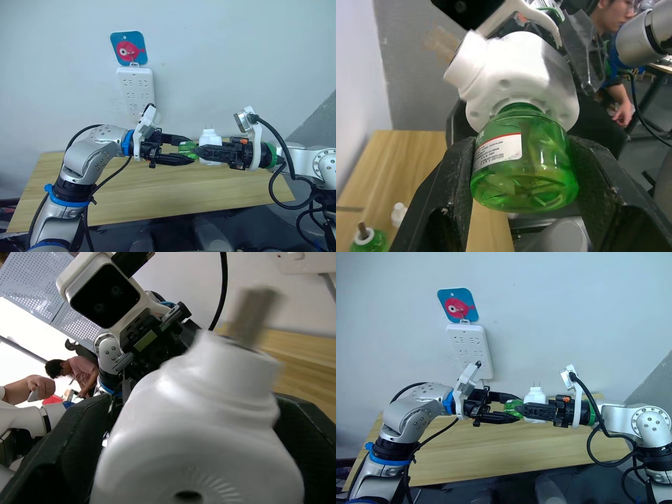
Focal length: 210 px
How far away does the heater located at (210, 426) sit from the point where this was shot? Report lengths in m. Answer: Maybe 0.055 m.
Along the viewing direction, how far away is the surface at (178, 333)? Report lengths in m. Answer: About 0.161 m.
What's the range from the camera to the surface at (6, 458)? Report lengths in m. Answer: Looks like 0.273 m.
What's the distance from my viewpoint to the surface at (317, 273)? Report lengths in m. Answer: Around 0.278 m.
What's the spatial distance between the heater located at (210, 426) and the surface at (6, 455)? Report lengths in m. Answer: Just about 0.330 m.
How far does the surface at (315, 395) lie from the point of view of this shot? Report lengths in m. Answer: The surface at (315, 395) sits about 0.338 m away.
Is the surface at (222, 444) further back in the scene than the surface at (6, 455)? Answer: no
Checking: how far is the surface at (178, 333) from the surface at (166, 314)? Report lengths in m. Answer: roughly 0.017 m
